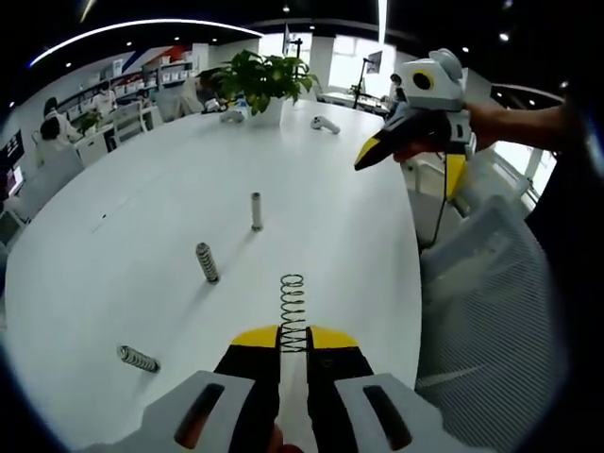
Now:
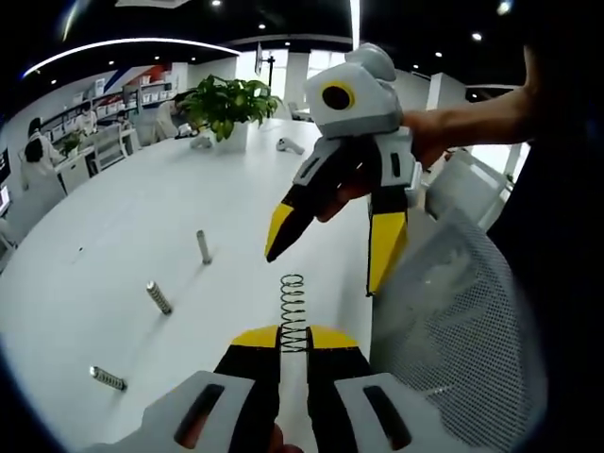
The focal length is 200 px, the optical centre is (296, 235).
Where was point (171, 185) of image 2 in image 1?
[205, 154]
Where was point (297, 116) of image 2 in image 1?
[322, 99]
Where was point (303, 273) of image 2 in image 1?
[356, 245]
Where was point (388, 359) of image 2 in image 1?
[431, 334]
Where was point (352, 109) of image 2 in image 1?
[431, 90]
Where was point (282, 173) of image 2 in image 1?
[318, 150]
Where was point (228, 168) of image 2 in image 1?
[265, 141]
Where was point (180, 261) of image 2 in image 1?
[225, 228]
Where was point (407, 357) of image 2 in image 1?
[449, 333]
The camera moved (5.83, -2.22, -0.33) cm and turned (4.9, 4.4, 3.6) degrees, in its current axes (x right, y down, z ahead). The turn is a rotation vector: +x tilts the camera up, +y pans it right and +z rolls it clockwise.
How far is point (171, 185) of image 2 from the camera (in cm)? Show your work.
In image 1: (205, 154)
Lens distortion: too large to triangulate
Depth by eye ≈ 48.1 cm
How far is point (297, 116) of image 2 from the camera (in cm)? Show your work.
In image 1: (322, 99)
Lens distortion: too large to triangulate
Depth by eye ≈ 303.6 cm
